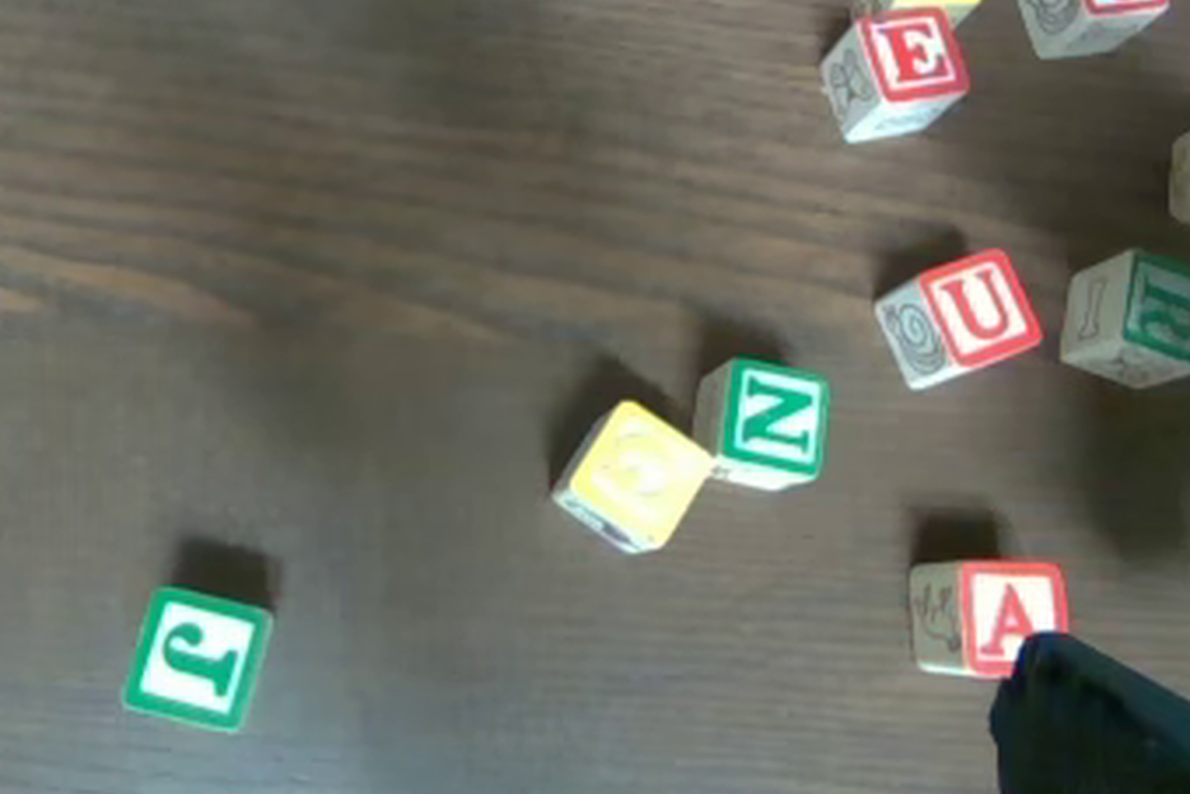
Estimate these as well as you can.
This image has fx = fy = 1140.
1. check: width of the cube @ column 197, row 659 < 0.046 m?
yes
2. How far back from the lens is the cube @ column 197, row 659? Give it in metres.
0.285
